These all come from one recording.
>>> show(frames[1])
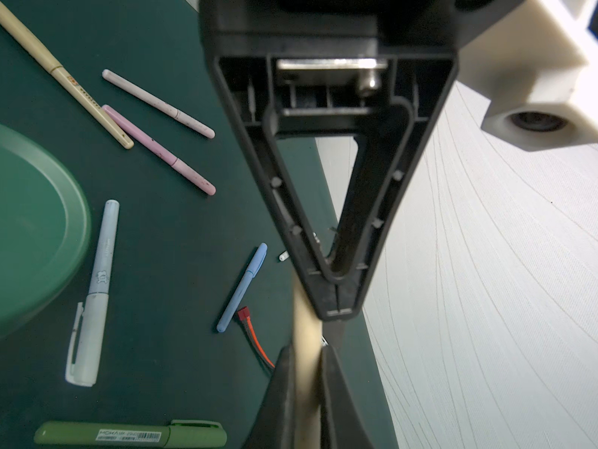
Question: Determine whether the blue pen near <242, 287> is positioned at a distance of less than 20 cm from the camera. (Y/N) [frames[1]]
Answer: N

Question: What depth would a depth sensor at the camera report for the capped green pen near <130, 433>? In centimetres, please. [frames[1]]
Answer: 18.7 cm

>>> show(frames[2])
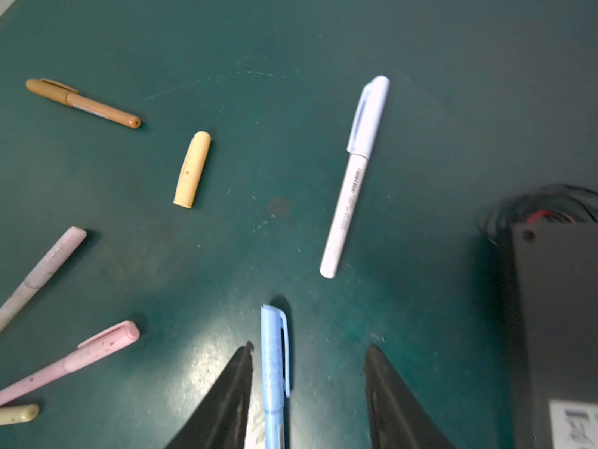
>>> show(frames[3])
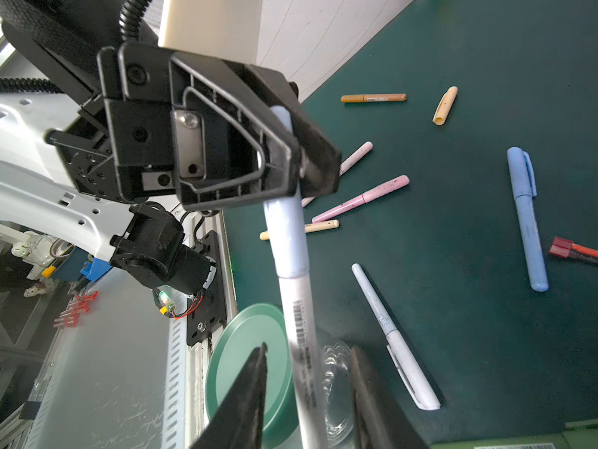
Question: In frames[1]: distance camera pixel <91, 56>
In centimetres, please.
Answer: 27.6 cm

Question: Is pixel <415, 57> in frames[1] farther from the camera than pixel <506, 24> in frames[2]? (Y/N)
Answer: N

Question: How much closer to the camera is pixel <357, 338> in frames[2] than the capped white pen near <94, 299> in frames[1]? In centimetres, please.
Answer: 3.1 cm

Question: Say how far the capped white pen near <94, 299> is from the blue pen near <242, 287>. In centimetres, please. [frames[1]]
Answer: 15.1 cm

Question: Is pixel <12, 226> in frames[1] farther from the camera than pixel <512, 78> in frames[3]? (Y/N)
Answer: N

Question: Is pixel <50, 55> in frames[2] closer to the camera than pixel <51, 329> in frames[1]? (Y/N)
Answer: N

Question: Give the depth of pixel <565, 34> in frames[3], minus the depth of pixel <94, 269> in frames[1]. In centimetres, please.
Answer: 8.2 cm

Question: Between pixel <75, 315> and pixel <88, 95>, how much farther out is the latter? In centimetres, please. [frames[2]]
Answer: 3.7 cm

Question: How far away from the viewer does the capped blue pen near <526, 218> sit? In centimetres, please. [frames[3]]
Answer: 21.2 cm

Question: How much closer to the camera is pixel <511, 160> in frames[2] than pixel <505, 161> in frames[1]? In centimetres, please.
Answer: 35.8 cm

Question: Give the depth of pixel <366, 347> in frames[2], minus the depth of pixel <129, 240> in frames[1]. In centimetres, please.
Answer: -7.9 cm

